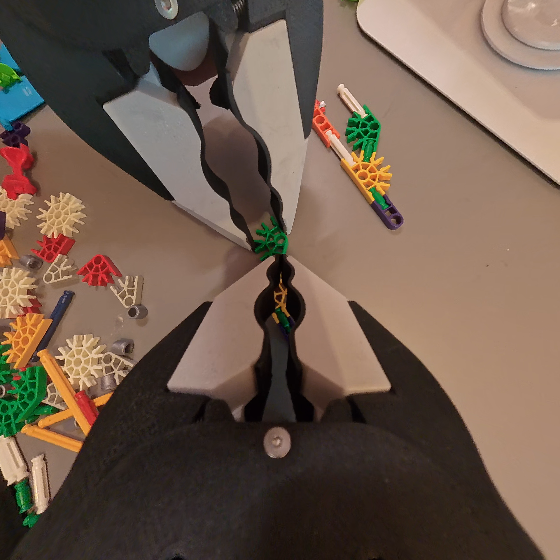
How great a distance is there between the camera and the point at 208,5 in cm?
6.7

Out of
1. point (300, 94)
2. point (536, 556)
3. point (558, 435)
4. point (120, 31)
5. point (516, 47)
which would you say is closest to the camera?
point (536, 556)

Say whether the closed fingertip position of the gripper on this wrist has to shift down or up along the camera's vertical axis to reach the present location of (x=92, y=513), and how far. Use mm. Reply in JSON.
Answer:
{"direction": "down", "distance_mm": 55}

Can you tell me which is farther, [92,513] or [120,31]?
[120,31]

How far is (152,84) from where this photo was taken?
8.5 centimetres

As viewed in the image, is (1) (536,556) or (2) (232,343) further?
(2) (232,343)

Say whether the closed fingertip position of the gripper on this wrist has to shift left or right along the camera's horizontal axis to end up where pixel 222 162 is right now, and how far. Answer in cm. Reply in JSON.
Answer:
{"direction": "left", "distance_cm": 4.5}

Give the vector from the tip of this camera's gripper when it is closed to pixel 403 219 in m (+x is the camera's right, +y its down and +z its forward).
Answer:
(0.080, -0.024, 0.001)

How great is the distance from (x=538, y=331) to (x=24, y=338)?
335 millimetres

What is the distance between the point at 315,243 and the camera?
16.4 cm

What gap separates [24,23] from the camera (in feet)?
0.202

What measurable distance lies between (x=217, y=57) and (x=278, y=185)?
0.055 m

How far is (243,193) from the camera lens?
0.176m

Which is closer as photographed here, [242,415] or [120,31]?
[120,31]

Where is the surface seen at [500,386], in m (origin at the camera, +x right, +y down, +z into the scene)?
(0.129, 0.062, 0.137)

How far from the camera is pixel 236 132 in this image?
7.26 inches

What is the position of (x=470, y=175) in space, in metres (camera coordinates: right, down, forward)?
(0.128, -0.070, 0.158)

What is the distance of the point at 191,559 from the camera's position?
3.6 centimetres

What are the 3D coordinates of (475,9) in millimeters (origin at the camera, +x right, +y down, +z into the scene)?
(142, -196, 170)

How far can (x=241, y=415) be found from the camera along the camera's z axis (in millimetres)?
147

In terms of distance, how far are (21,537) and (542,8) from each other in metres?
0.483

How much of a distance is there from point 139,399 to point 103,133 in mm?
91

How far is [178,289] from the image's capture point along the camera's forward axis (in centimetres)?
17.0

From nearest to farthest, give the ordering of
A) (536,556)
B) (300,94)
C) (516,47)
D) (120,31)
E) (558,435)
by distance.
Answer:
(536,556) → (120,31) → (300,94) → (558,435) → (516,47)

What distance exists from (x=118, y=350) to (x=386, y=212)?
0.205 meters

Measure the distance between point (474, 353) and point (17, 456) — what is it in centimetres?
30.7

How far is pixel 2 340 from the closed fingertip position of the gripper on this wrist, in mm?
220
